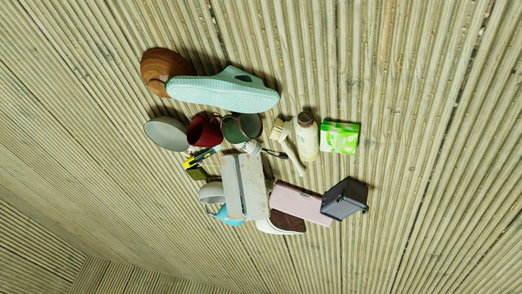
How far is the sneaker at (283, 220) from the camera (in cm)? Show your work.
Edges: (255, 221), (306, 231)
Real size parallel to the image plane ≈ 19.0 cm
Size in the image = √((306 − 255)² + (231 − 221)²) = 52 px
Focal length ≈ 370 px
Depth = focal length × real size / size in the image = 370 × 19.0 / 52 = 135.2 cm
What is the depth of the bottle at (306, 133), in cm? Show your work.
Edges: (303, 110), (311, 161)
Real size parallel to the image plane ≈ 13.5 cm
Size in the image = √((311 − 303)² + (161 − 110)²) = 52 px
Depth = focal length × real size / size in the image = 370 × 13.5 / 52 = 96.1 cm
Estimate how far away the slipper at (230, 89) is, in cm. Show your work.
Edges: (167, 80), (278, 102)
Real size parallel to the image plane ≈ 27.2 cm
Size in the image = √((278 − 167)² + (102 − 80)²) = 113 px
Depth = focal length × real size / size in the image = 370 × 27.2 / 113 = 89.1 cm
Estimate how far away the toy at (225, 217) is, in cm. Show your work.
Edges: (206, 206), (241, 224)
Real size parallel to the image plane ≈ 14.7 cm
Size in the image = √((241 − 206)² + (224 − 206)²) = 39 px
Depth = focal length × real size / size in the image = 370 × 14.7 / 39 = 139.5 cm
